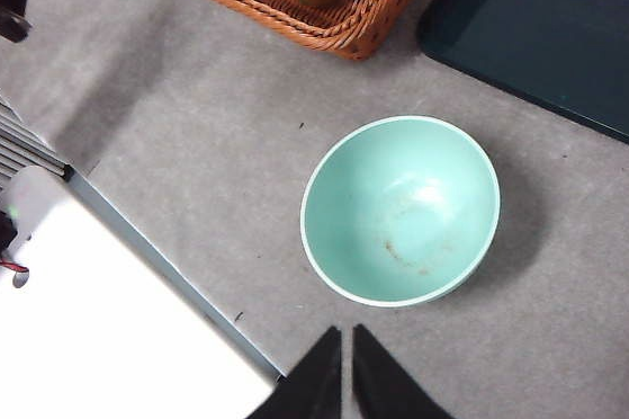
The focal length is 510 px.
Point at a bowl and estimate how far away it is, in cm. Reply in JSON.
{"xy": [401, 212], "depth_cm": 35.3}
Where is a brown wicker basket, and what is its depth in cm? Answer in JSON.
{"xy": [358, 15], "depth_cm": 34.7}
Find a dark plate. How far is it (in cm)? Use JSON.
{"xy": [583, 42], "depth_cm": 34.8}
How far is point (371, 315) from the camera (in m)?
0.340
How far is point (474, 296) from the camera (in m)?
0.320
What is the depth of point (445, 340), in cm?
31.7
